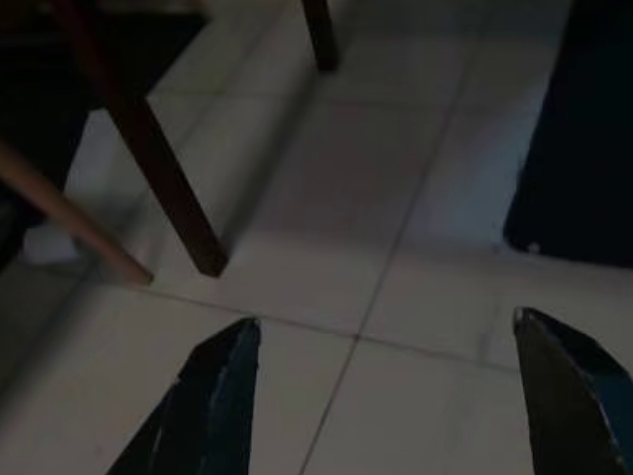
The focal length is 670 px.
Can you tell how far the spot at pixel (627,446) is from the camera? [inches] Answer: 2.9 in
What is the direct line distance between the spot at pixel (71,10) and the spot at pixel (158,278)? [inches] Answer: 18.8 in
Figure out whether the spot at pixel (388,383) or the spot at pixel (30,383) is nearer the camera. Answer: the spot at pixel (388,383)
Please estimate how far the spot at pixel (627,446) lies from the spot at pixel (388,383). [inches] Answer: 32.4 in
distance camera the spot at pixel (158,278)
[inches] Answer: 43.9 in
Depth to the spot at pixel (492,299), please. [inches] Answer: 36.5 in
